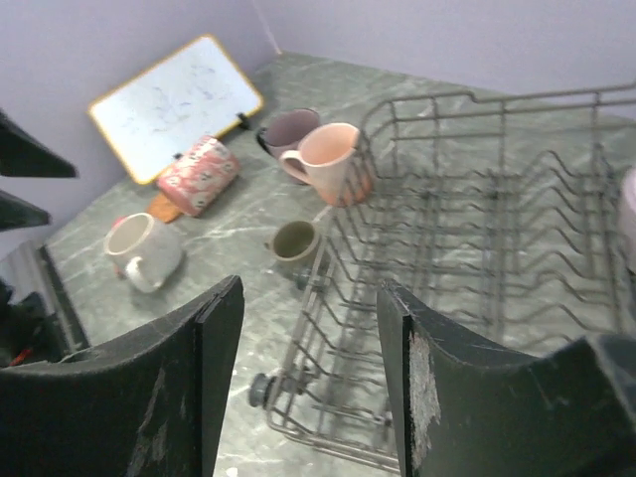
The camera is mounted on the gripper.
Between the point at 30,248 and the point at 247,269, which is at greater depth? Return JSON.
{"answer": "point at 30,248"}

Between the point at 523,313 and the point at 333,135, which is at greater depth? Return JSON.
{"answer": "point at 333,135"}

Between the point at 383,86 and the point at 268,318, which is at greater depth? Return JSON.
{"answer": "point at 383,86"}

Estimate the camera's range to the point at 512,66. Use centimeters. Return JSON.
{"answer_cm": 56.7}

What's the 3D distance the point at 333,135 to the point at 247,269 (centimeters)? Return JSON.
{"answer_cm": 22.7}

